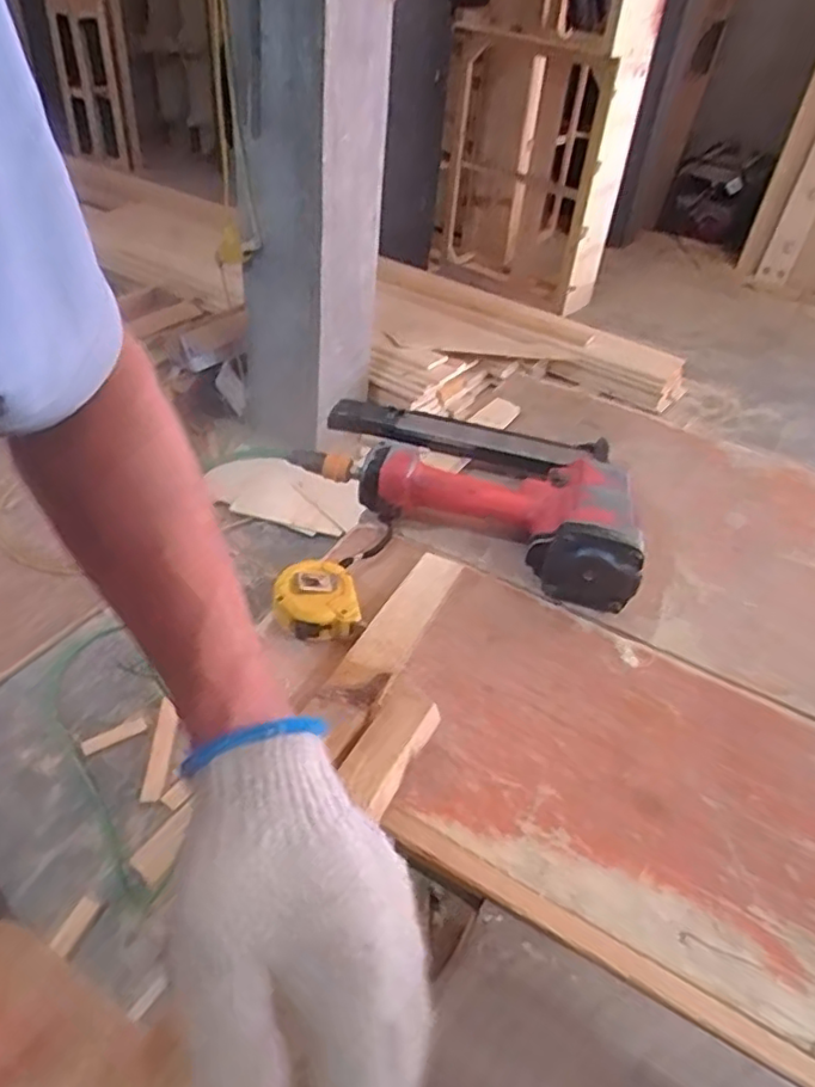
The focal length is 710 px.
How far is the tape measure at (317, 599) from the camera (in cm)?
55.5
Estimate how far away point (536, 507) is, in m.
0.658
